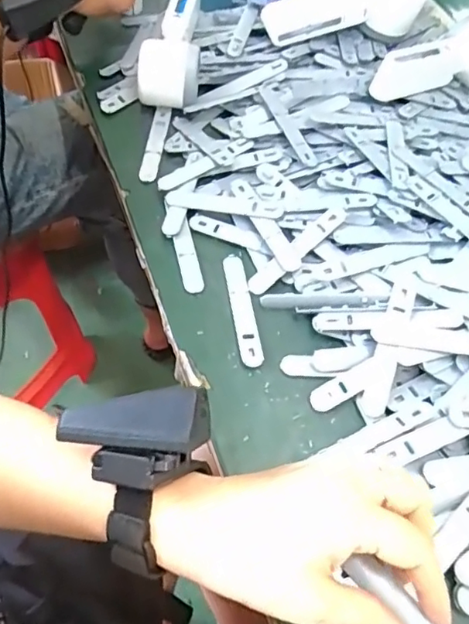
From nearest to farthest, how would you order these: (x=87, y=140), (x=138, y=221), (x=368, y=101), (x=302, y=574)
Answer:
(x=302, y=574)
(x=138, y=221)
(x=368, y=101)
(x=87, y=140)

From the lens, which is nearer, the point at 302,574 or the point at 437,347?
the point at 302,574

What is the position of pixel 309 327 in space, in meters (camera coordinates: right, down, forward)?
(0.054, 0.010, 0.409)

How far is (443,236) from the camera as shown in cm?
42.4

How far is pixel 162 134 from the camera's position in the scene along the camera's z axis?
49.8 cm

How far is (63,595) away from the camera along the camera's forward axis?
0.432 metres

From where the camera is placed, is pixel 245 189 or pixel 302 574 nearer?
pixel 302 574

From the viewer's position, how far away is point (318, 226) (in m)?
0.431

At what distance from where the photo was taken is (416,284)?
0.395 m

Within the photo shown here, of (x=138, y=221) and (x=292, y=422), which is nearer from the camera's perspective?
(x=292, y=422)

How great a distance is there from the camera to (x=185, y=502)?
0.889 feet

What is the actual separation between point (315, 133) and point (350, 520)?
1.119 ft

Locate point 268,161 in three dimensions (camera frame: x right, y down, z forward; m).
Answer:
(0.029, -0.131, 0.470)

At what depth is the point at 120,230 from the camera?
815 mm

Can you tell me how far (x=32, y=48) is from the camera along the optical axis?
117.2cm

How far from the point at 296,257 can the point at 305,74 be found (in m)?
0.226

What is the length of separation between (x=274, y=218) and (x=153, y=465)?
0.238m

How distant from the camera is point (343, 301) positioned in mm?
400

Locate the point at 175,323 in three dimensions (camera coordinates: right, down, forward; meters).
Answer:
(-0.043, 0.008, 0.405)

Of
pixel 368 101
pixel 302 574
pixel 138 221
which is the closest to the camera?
pixel 302 574

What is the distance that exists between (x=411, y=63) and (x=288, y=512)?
16.71 inches

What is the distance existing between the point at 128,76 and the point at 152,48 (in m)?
0.055

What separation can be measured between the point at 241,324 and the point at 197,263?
2.57 inches
